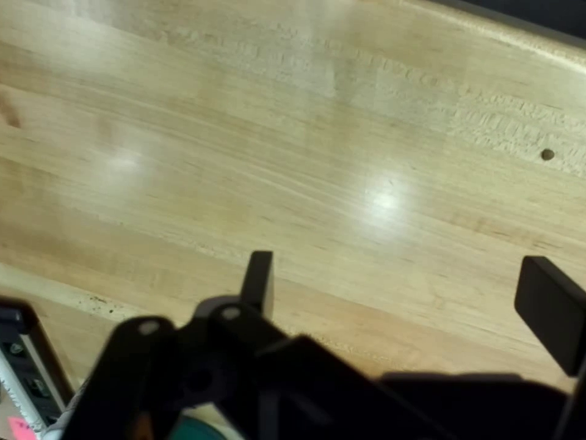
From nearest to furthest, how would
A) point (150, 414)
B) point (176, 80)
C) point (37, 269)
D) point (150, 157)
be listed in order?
point (150, 414) < point (176, 80) < point (150, 157) < point (37, 269)

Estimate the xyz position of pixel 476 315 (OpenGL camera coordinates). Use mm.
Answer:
(119, -62, -284)

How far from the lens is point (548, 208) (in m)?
0.23

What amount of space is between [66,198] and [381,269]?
0.692ft

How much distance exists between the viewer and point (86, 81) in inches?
9.82

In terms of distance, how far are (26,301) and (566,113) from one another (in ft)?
1.35

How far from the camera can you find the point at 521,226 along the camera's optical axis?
9.47 inches

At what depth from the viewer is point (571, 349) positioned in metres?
0.12

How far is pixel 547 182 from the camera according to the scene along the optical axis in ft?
0.73

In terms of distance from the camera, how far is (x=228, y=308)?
114 mm

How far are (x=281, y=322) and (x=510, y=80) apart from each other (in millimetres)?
221

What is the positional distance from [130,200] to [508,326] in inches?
10.09

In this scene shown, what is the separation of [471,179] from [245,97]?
0.13 metres

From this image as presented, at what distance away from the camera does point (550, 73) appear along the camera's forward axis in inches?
7.65

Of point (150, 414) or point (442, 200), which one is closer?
point (150, 414)

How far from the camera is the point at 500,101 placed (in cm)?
20.6

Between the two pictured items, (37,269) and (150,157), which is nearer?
(150,157)

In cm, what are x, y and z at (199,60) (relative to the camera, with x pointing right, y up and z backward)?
(-4.7, 8.0, -22.8)

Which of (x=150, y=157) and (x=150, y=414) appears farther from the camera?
(x=150, y=157)

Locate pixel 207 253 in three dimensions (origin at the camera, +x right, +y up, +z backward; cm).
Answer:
(-5.8, -2.3, -30.6)

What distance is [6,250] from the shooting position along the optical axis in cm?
35.0

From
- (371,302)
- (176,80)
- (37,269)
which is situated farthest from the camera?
(37,269)

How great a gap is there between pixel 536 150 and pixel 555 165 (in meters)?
0.01
